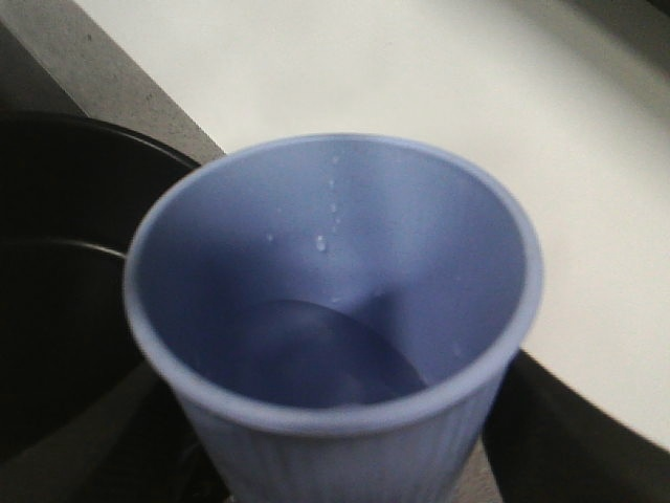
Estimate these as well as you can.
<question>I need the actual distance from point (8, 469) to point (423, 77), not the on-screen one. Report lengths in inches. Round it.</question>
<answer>14</answer>
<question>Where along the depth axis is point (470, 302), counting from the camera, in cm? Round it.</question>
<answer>12</answer>
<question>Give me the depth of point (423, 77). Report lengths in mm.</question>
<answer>383</answer>
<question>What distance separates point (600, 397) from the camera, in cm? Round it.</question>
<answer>41</answer>
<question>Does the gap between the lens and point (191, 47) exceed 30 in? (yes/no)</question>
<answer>no</answer>
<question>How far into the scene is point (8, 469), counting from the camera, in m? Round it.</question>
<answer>0.07</answer>
